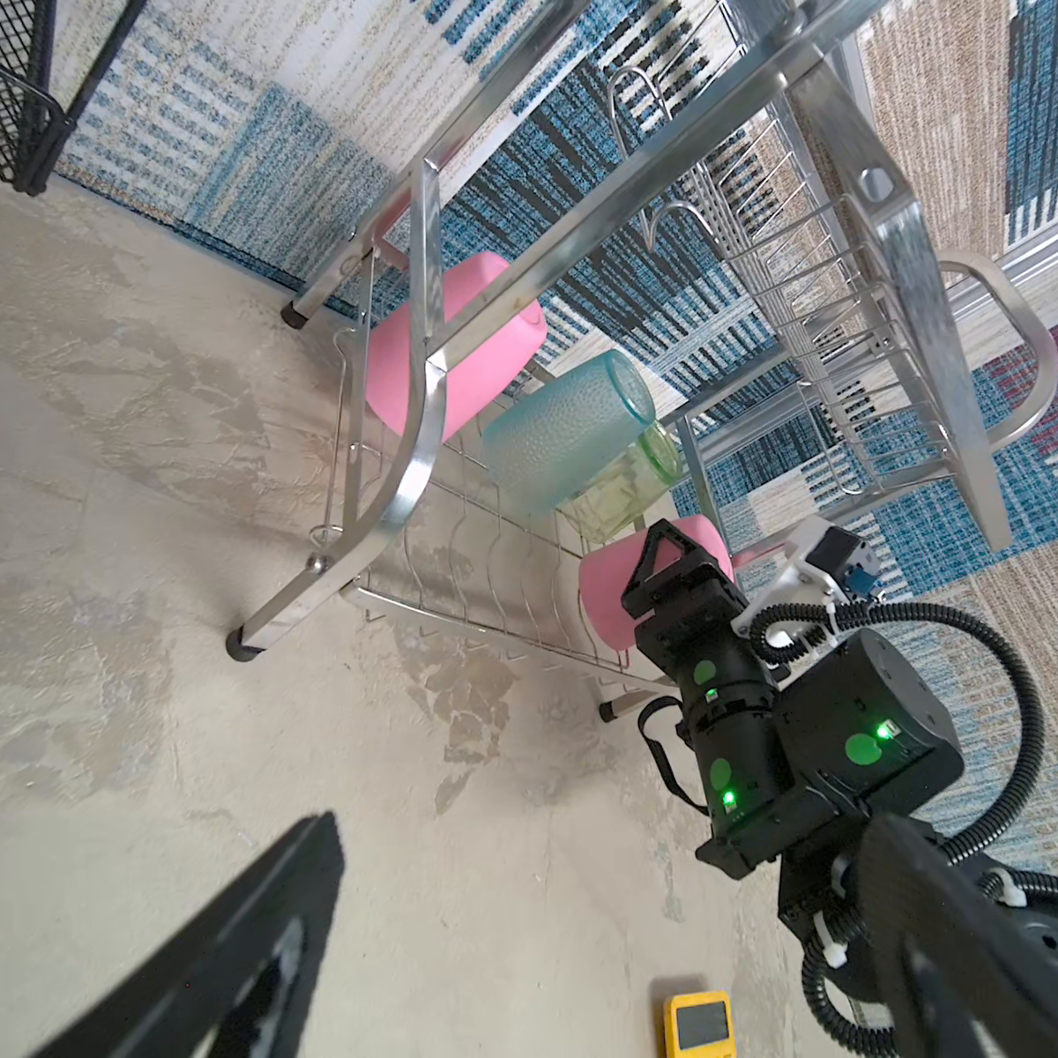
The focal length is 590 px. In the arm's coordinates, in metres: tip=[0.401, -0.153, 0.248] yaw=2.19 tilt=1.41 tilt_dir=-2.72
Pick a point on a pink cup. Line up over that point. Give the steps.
Pink cup: at (478, 380)
Where the gripper would land: (35, 1052)
Error right in the picture: about 0.016 m
Error up in the picture: about 0.281 m
Picture right, in the arm's axes = (cos(yaw), sin(yaw)) = (cos(2.19), sin(2.19)) = (-0.580, 0.814)
Picture up, in the arm's axes = (-sin(yaw), cos(yaw)) = (-0.814, -0.580)
Move = error right * picture right + error up * picture up = 0.016 * (-0.580, 0.814) + 0.281 * (-0.814, -0.580) = (-0.238, -0.150) m
New position = tip + move = (0.401, -0.153) + (-0.238, -0.150) = (0.163, -0.303) m
Distance to move = sqrt((-0.238)^2 + (-0.150)^2) = 0.281 m
Already lined up (within 0.02 m)? 0.281 >= 0.02, so no
